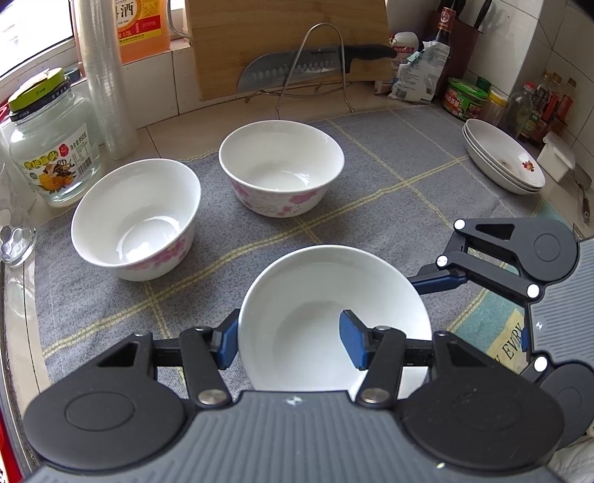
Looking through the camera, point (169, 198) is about 22.3 centimetres away.
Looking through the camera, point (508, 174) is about 30.8 centimetres away.
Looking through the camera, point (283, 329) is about 15.2 centimetres away.
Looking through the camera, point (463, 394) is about 5.2 centimetres away.
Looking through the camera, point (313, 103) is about 41.3 centimetres away.
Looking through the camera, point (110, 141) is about 26.9 centimetres away.
